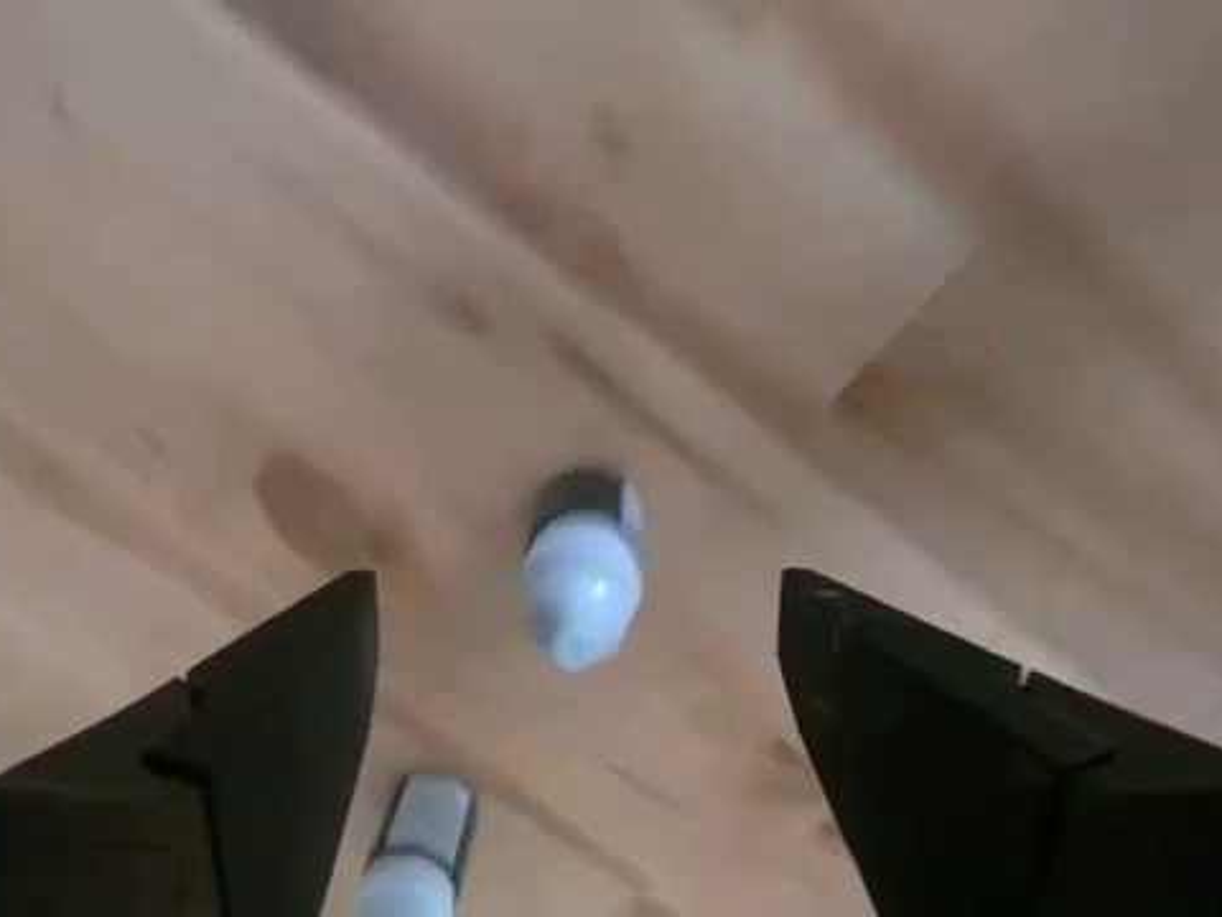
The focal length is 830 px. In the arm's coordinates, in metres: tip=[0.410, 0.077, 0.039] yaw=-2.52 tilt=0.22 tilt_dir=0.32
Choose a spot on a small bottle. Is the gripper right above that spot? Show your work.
Small bottle: at (584, 551)
Going straight down, the gripper lands at: (594, 582)
Offset right in the picture ≈ -0.001 m
Offset up in the picture ≈ 0.003 m
Picture right, in the arm's axes = (cos(yaw), sin(yaw)) = (cos(-2.52), sin(-2.52)) = (-0.813, -0.582)
Picture up, in the arm's axes = (-sin(yaw), cos(yaw)) = (0.582, -0.813)
Move = offset right × picture right + offset up × picture up = -0.001 × (-0.813, -0.582) + 0.003 × (0.582, -0.813) = (0.003, -0.002) m
Goal = tip + move = (0.410, 0.077) + (0.003, -0.002) = (0.413, 0.075) m
Length of the move = √(0.003² + (-0.002)²) = 0.004 m
Lined up (within 0.02 m)? 0.004 < 0.02, so yes
